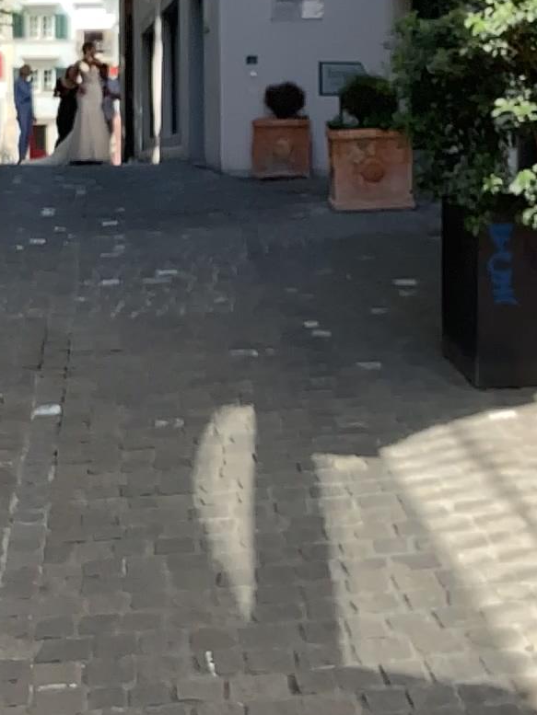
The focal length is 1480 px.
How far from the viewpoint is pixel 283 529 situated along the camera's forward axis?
149 inches

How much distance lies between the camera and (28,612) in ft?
10.9

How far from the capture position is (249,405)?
196 inches

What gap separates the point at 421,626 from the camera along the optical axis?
317 cm

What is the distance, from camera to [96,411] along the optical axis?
4.93m
